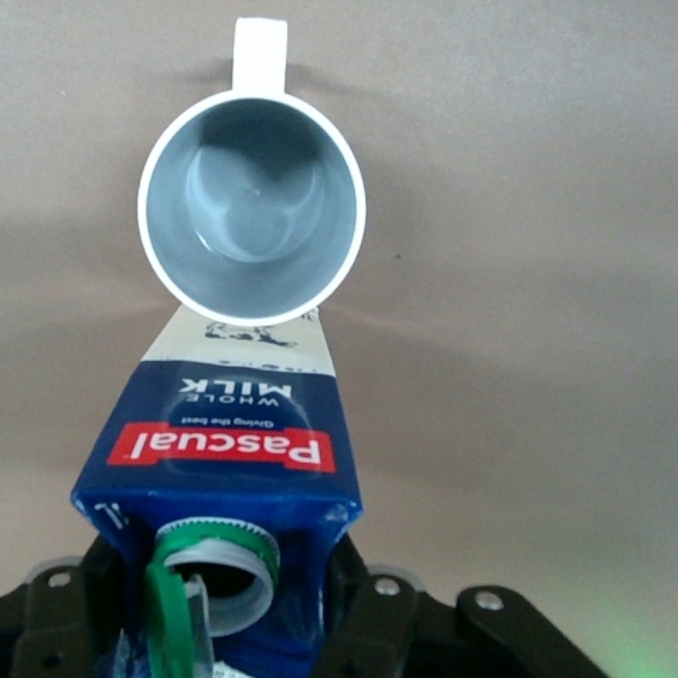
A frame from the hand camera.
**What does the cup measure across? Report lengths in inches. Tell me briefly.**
Close to 3.0 inches.

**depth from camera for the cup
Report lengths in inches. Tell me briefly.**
The camera is 11.1 inches from the cup.

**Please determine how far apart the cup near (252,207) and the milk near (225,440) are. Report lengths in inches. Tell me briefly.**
About 6.3 inches.

